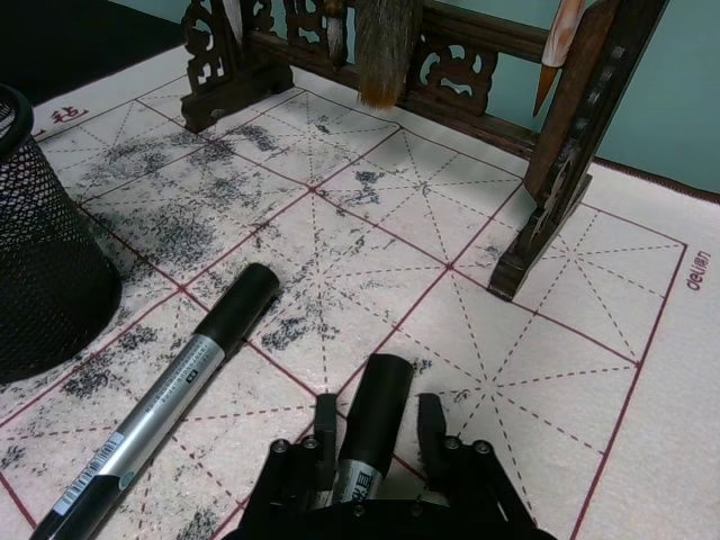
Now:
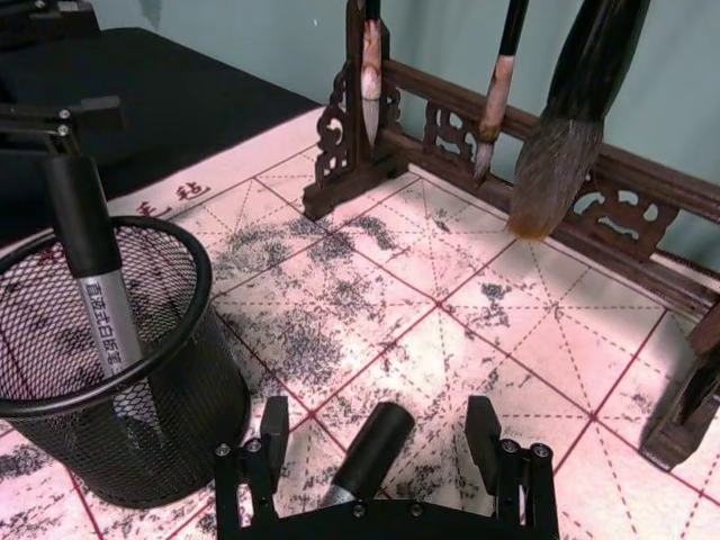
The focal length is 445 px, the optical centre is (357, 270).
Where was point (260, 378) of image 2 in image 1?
[132, 265]
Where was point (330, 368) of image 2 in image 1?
[202, 249]
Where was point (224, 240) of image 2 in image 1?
[101, 154]
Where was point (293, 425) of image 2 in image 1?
[162, 299]
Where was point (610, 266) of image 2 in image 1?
[454, 126]
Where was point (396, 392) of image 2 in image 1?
[267, 263]
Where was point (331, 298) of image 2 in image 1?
[207, 192]
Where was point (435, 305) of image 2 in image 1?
[309, 190]
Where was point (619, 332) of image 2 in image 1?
[479, 200]
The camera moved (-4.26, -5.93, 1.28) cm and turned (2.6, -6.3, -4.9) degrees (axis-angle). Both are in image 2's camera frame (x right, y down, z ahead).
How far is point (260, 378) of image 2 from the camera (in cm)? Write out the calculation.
In image 1: (132, 265)
Lens distortion: small
Corrected for the turn = (132, 265) rotated by (-2.6, 6.3, 4.9) degrees = (191, 269)
Shift in y = 269 - 378 = -109 px
Pixels from centre = 269 - 270 = -1 px
Depth = (focal length × move down - pixels from centre × move ahead) / shift = (445 × (-5.93) - (-1) × 1.28) / (-109) = (-2638.85 - (-1.28)) / (-109) = -2637.57 / (-109) = 24.2 cm
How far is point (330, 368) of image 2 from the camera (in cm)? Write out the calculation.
In image 1: (202, 249)
Lens distortion: small
Corrected for the turn = (202, 249) rotated by (-2.6, 6.3, 4.9) degrees = (257, 259)
Shift in y = 259 - 368 = -109 px
Pixels from centre = 259 - 270 = -11 px
Depth = (focal length × move down - pixels from centre × move ahead) / shift = (445 × (-5.93) - (-11) × 1.28) / (-109) = (-2638.85 - (-14.08)) / (-109) = -2624.77 / (-109) = 24.1 cm
